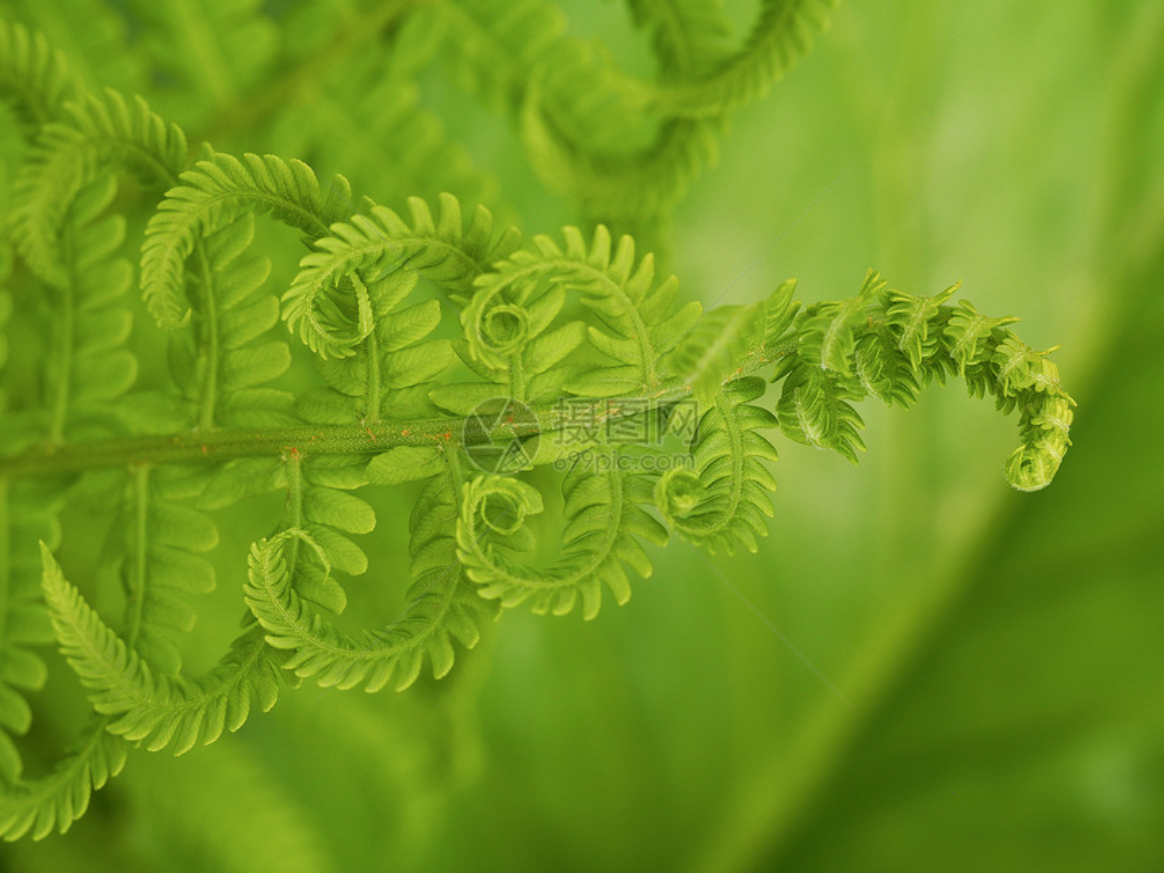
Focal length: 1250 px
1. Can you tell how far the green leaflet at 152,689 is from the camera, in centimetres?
20.5 cm
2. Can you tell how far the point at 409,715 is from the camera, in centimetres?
29.7 cm
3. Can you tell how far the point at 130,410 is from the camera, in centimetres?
23.7 cm
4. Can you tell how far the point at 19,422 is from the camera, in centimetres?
24.2 cm
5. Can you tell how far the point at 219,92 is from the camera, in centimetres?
26.7 cm
